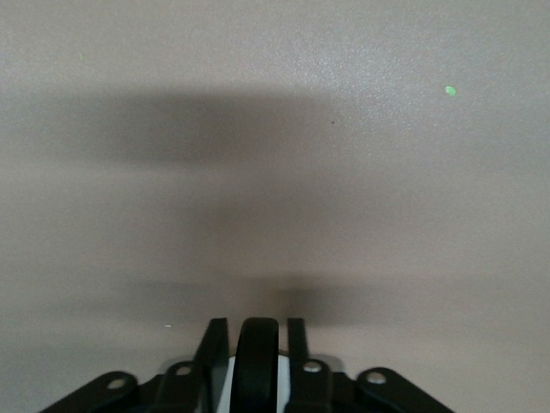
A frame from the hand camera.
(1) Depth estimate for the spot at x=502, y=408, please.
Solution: Approximately 20.2 centimetres
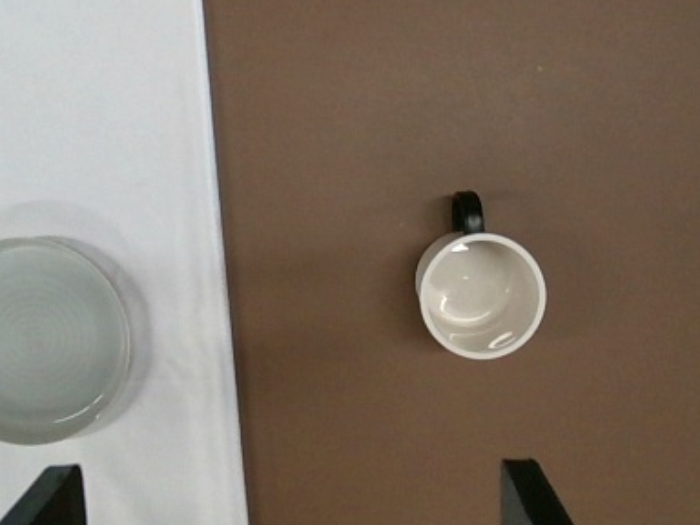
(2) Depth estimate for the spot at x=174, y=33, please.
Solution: Approximately 59.5 centimetres
